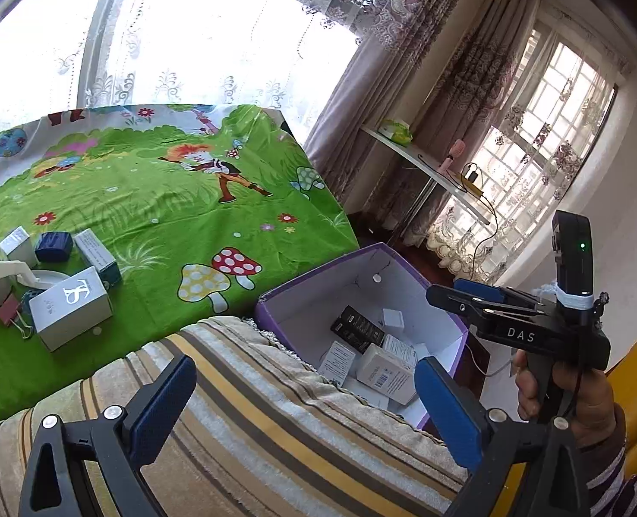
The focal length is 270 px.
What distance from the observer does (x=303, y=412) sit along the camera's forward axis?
14.4cm

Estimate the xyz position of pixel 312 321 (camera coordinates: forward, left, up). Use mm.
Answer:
(440, 9, -106)

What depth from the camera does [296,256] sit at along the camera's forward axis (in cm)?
38.0

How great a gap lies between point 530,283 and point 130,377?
167.3 cm

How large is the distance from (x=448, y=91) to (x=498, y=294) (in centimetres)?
157.6

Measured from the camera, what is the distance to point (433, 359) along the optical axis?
9.9 centimetres

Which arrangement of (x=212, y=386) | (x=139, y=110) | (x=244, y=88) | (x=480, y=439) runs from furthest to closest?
(x=244, y=88) > (x=139, y=110) > (x=212, y=386) > (x=480, y=439)

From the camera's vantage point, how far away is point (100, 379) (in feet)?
0.41

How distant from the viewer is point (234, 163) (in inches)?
20.90

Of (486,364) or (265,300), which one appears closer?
(265,300)

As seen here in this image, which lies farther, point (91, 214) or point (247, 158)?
point (247, 158)

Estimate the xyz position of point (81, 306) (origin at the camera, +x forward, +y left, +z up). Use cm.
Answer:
(16.0, 20.6, -3.7)

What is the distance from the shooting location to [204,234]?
0.34 meters

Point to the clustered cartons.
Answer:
(72, 307)

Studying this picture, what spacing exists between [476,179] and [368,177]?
2.176ft

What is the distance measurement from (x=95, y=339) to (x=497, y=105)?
73.05 inches

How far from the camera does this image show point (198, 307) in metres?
0.26

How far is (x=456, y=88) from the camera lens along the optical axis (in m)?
1.19
